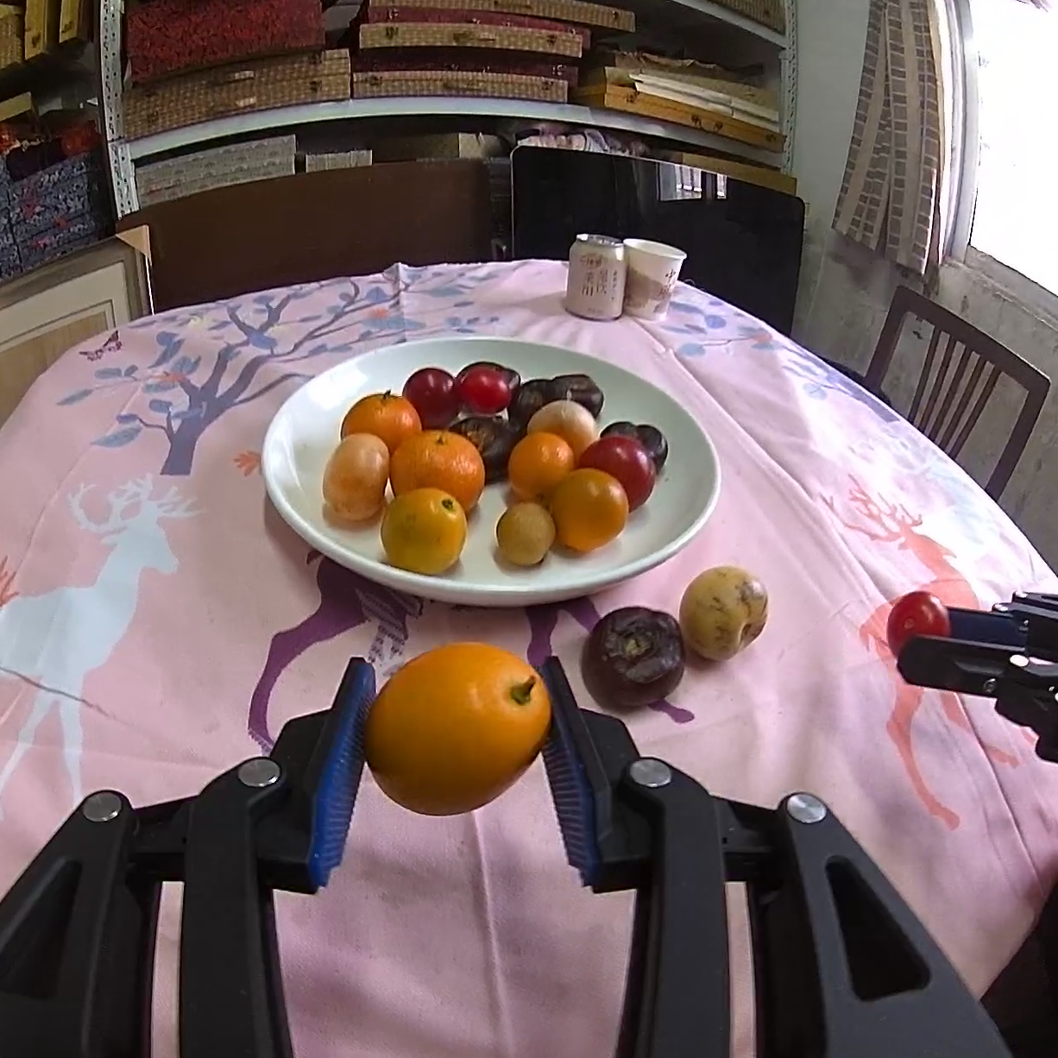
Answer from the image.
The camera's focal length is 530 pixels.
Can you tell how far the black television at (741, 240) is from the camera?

approx. 116.1 centimetres

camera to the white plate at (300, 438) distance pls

approx. 29.9 centimetres

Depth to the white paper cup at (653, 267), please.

approx. 49.2 centimetres

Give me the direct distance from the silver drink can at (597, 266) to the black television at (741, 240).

approx. 110.1 centimetres

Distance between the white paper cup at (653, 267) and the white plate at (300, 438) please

approx. 43.4 centimetres

